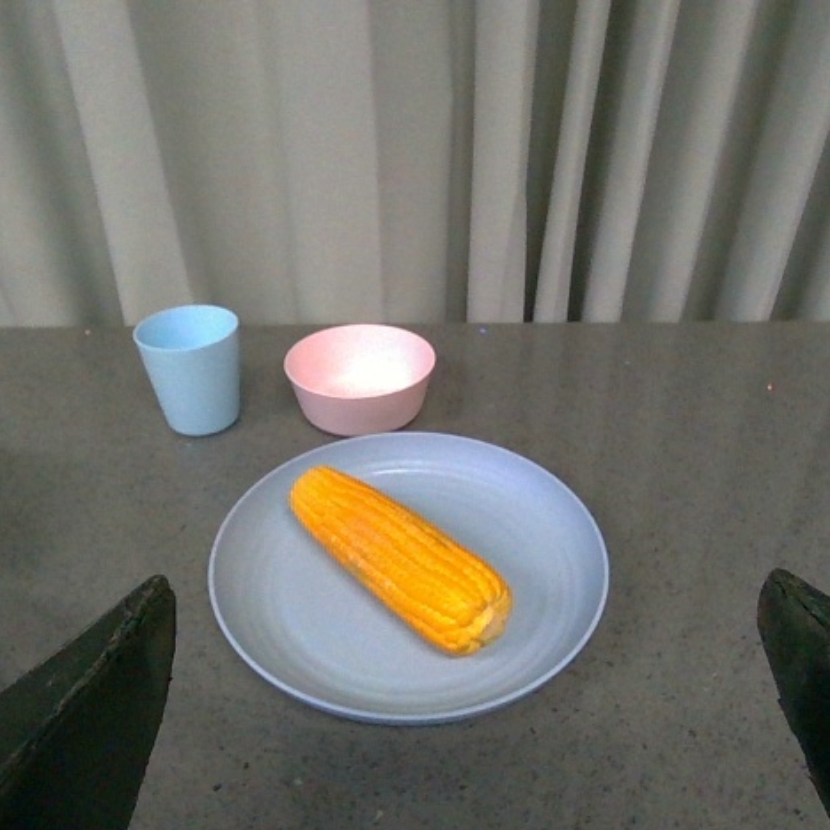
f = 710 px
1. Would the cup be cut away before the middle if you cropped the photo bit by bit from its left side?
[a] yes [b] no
a
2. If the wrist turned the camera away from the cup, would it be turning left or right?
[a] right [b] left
a
